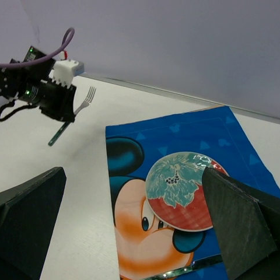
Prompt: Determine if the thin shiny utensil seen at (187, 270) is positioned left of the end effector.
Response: No

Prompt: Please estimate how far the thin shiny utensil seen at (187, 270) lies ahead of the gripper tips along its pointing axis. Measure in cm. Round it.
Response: About 2 centimetres, forward only.

